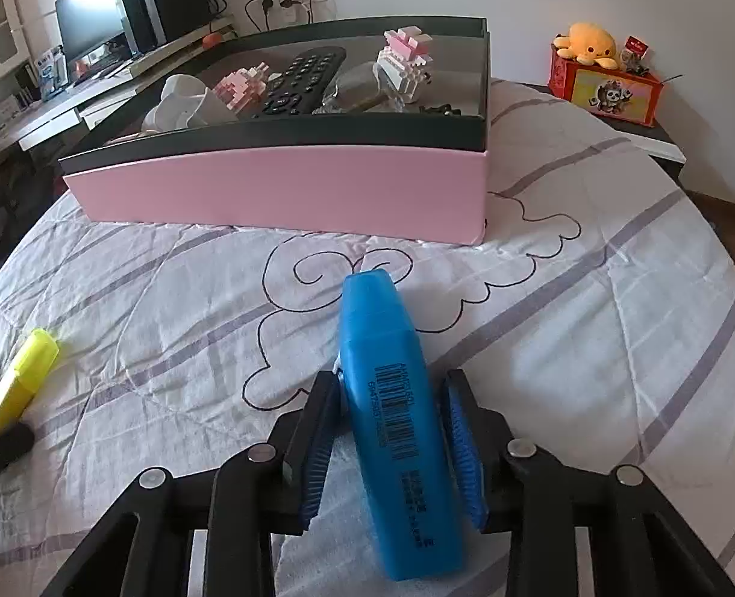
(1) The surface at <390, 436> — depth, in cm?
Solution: 9.5 centimetres
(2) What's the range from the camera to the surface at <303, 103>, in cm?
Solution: 20.6 centimetres
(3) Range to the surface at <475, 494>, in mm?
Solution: 71 millimetres
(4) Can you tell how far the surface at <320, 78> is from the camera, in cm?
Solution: 22.1 centimetres
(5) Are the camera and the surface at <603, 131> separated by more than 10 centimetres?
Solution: Yep
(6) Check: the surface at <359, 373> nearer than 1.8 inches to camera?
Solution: Nope
